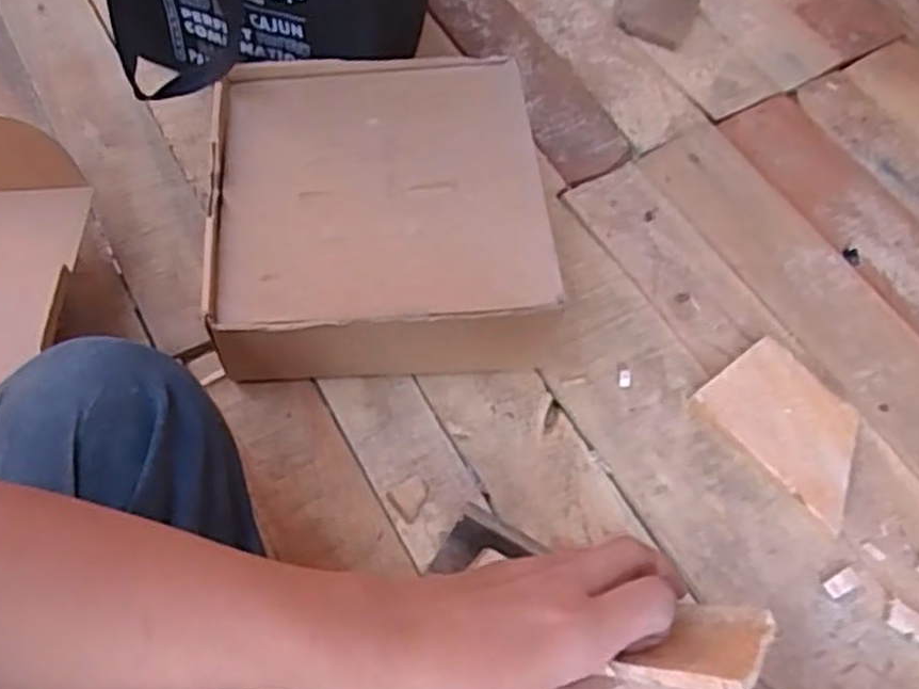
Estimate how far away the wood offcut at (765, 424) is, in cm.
63.7
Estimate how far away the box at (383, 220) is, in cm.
67.6
